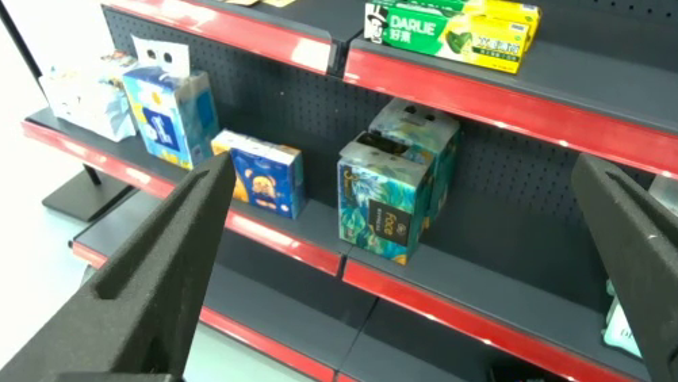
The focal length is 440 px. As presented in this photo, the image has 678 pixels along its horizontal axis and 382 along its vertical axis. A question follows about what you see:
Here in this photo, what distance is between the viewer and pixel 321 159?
0.969 meters

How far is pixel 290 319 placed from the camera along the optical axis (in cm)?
107.2

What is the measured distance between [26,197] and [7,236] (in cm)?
16.3

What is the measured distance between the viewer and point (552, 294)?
0.731 metres

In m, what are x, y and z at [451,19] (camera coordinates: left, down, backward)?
(-0.123, -0.186, -0.469)

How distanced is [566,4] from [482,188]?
0.388m

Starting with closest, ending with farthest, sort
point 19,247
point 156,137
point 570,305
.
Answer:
point 570,305 → point 156,137 → point 19,247

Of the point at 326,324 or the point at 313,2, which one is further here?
the point at 326,324

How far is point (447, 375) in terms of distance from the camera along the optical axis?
991 millimetres

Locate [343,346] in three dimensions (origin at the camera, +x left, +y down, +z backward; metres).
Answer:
(-0.014, 0.359, -1.028)

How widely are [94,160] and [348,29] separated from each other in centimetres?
69.2

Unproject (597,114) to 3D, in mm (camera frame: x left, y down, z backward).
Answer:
(-257, -76, -416)

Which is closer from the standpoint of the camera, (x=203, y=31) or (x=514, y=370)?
(x=203, y=31)

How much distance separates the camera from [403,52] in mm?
505

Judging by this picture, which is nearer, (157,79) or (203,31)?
(203,31)

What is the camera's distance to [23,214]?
1449mm

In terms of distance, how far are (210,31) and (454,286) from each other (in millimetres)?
537

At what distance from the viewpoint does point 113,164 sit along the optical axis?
944 millimetres

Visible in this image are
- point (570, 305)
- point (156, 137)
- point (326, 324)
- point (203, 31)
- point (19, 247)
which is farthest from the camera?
point (19, 247)

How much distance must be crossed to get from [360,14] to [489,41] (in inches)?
7.33

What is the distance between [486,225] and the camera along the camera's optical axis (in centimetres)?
84.3

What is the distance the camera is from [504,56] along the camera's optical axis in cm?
46.2

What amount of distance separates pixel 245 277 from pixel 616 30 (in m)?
0.956
